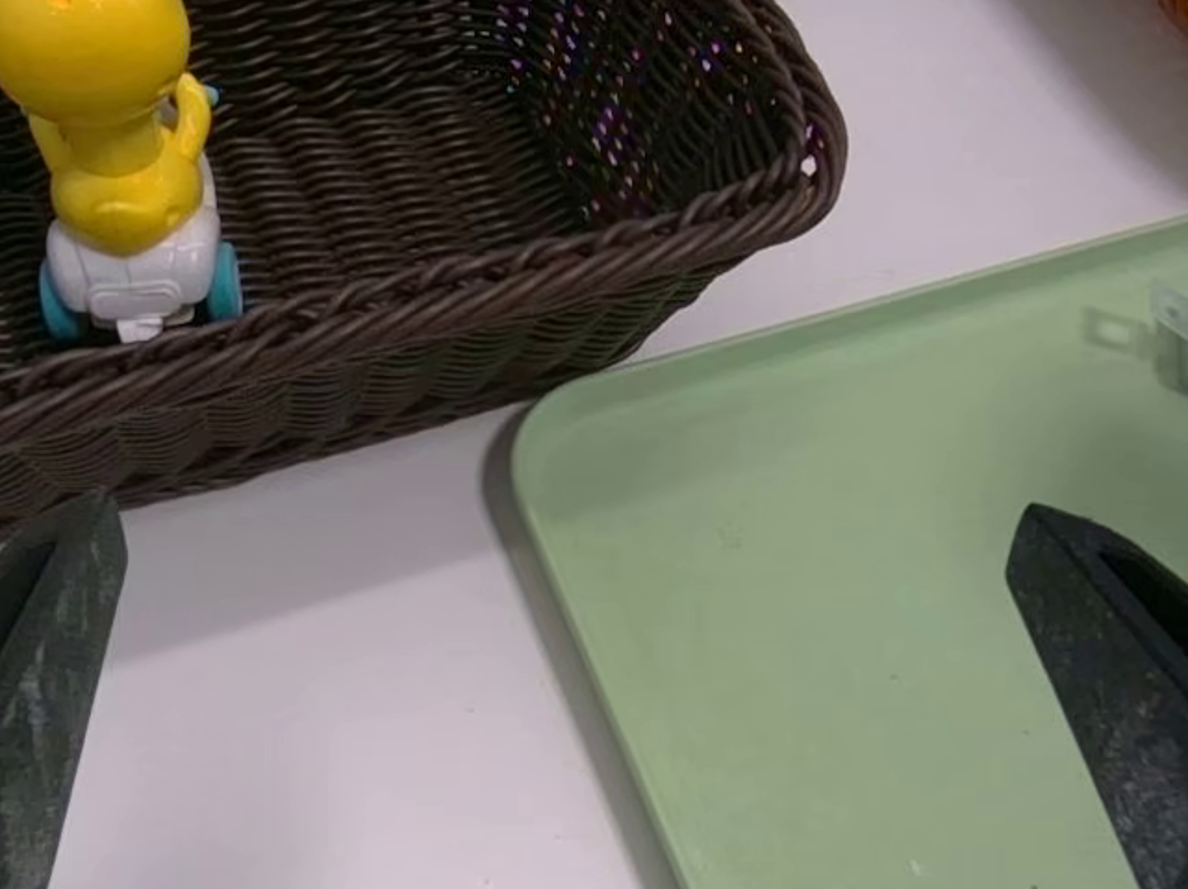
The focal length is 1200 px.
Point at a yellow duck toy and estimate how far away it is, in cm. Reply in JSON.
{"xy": [80, 12], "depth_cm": 28.2}
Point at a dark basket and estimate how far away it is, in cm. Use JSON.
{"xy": [525, 136], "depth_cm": 41.8}
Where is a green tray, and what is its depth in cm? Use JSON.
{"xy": [773, 484], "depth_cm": 36.1}
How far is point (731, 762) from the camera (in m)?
0.318
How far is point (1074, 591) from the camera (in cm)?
10.9
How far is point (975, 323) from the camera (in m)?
0.393
